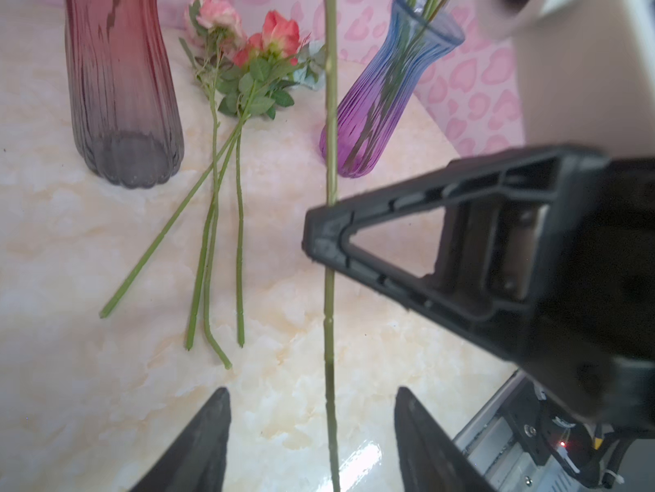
**Sweeping left in the camera image, does the gripper travel toward or away from the pink vase at 123,98?**
toward

**Turned a quarter turn counterclockwise, would the purple vase at 417,43 sit above the pink vase at 123,98 in the picture?**
yes

**Which edge of the image, left or right, is the purple vase at 417,43 closer to than the gripper is?**
right

